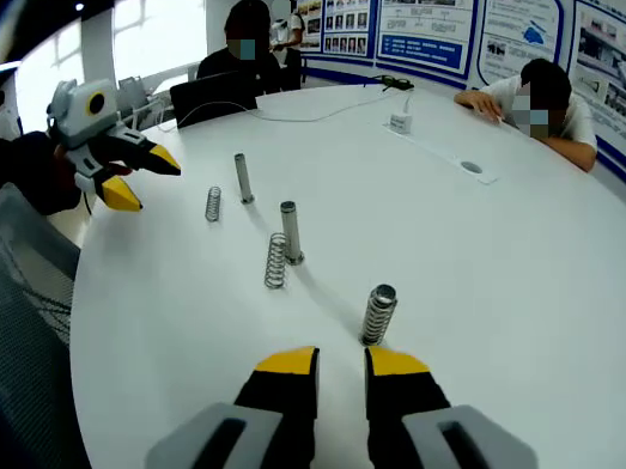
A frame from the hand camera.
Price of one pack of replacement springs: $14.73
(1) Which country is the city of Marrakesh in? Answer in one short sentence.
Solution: Marrakesh is in Morocco.
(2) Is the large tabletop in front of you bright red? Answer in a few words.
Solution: No, it's white.
(3) Let me know the depth of the fitted spring seen at (374, 321).
Solution: approx. 13.4 cm
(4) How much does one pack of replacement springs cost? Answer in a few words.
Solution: $14.73
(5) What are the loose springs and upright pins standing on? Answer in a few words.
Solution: On the white table.
(6) Can you see whether pixel (473, 81) or pixel (339, 193) is farther from the camera?
Solution: pixel (473, 81)
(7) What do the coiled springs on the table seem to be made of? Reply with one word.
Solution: Metal
